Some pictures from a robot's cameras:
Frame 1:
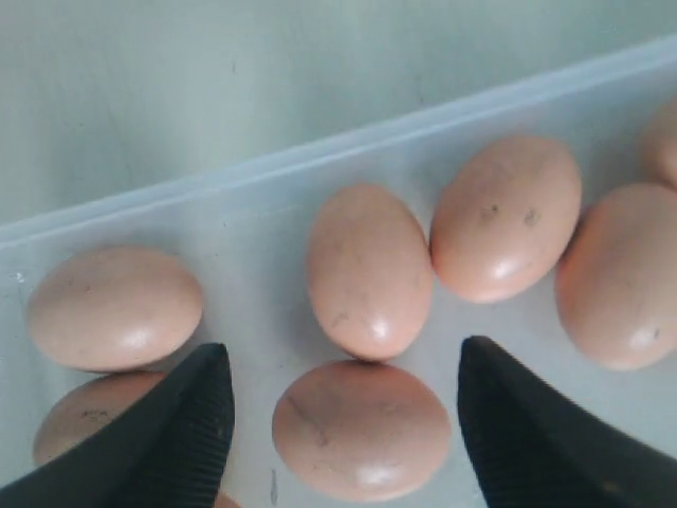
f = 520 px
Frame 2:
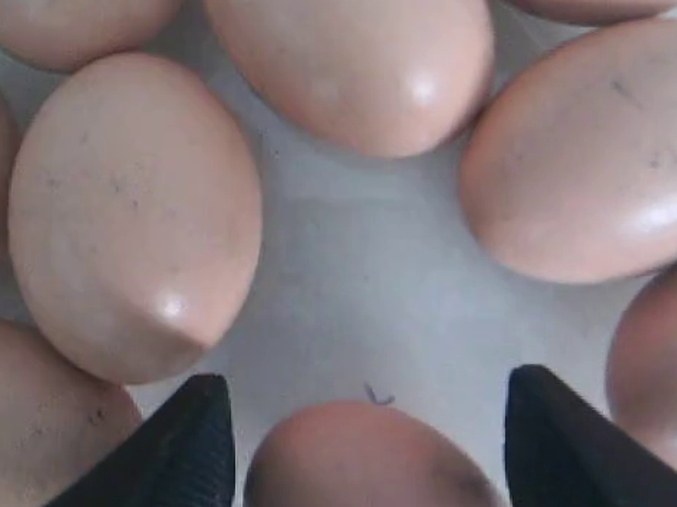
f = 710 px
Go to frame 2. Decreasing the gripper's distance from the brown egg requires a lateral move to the right.
